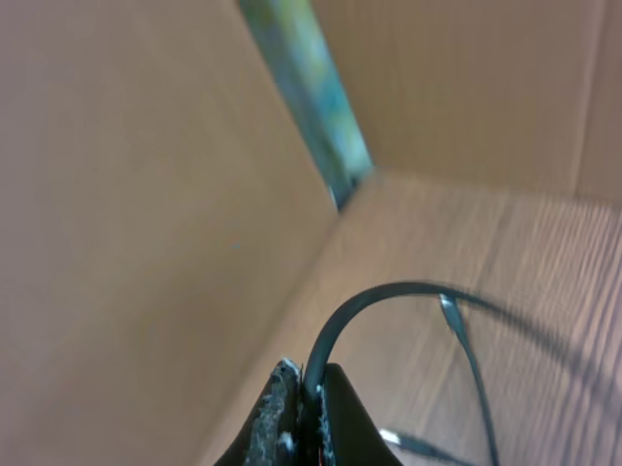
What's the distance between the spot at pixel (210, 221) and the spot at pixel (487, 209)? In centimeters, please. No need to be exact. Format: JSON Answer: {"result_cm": 27}
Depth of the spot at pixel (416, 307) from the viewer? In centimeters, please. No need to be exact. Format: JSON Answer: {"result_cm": 38}
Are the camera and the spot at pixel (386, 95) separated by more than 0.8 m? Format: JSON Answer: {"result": false}
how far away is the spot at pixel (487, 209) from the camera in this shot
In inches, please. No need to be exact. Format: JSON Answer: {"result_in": 16}
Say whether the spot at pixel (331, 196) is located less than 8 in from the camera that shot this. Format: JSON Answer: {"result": false}
